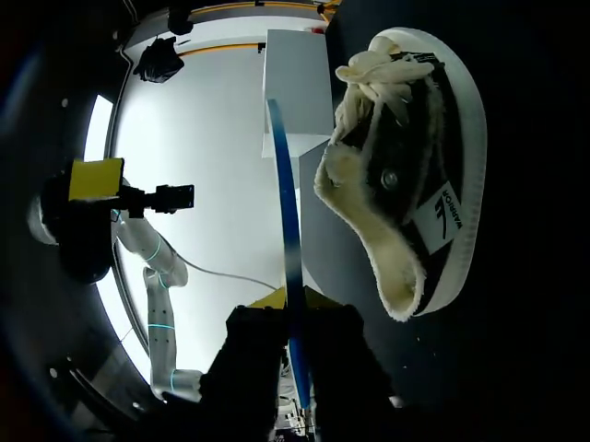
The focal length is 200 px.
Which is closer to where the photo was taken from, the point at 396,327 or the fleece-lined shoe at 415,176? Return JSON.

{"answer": "fleece-lined shoe at 415,176"}

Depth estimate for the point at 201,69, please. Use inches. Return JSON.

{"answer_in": 48}

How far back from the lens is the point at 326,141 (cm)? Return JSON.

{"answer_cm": 41}

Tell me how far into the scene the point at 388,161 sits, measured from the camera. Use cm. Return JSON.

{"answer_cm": 9}

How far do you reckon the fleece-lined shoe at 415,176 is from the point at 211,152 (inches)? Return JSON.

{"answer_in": 62}

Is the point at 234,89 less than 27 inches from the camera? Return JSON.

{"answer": false}

